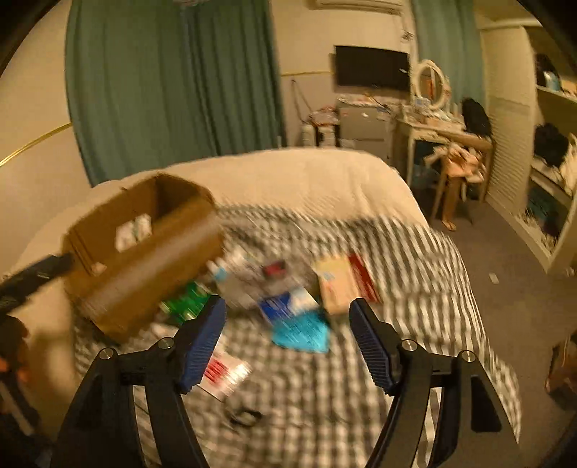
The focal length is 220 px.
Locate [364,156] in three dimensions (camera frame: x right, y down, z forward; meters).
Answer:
(0.215, -0.238, 0.567)

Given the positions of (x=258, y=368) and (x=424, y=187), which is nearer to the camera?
(x=258, y=368)

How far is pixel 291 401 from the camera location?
0.211m

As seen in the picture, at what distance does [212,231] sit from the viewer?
1.178 ft

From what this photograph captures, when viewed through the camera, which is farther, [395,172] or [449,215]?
[449,215]

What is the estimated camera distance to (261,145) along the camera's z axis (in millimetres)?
2287

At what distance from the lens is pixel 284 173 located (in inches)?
22.39

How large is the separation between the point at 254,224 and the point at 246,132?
2150 mm

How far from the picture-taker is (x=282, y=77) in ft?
5.819

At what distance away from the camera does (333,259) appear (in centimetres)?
34.9

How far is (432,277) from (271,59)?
7.683ft

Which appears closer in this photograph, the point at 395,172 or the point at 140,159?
the point at 395,172

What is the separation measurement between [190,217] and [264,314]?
0.578 ft

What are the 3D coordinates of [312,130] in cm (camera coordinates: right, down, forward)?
(20.6, -92.7, 168.7)

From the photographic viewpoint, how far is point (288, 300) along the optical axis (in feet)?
0.991

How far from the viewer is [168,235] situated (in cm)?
28.4

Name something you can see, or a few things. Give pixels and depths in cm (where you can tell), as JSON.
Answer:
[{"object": "green pack", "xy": [186, 302], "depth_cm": 30.6}, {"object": "checked cloth", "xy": [415, 288], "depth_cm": 28.2}, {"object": "blue packet", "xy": [299, 328], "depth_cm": 28.7}, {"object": "desk", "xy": [444, 133], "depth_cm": 111.8}, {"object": "tan-and-red booklet", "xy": [343, 281], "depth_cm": 31.1}, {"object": "small black ring", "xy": [245, 418]}]

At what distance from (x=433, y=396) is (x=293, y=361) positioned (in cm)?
17.6
